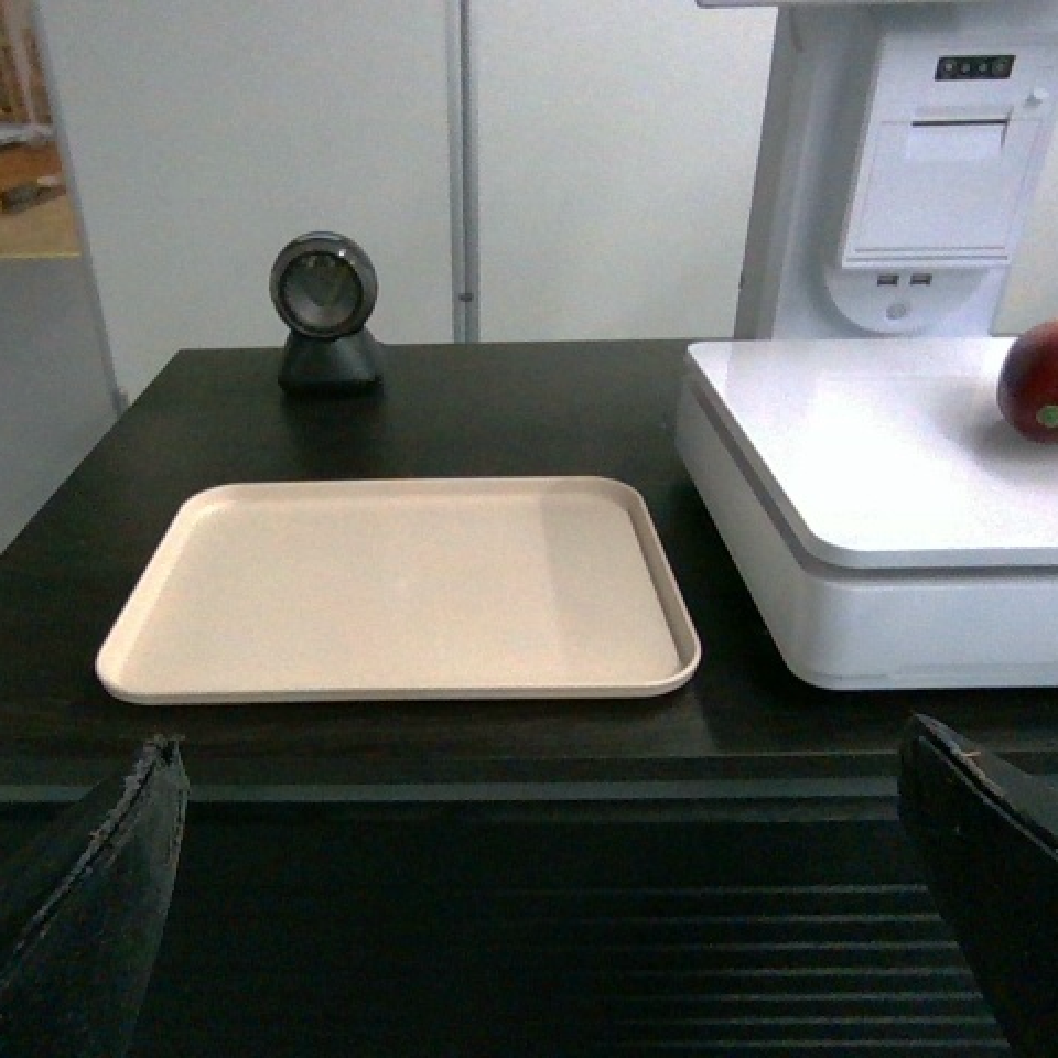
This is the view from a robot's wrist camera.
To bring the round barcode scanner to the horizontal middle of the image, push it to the right.
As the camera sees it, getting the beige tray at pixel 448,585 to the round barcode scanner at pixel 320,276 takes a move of 0.11 metres to the left, 0.25 metres up and 0.23 metres forward.
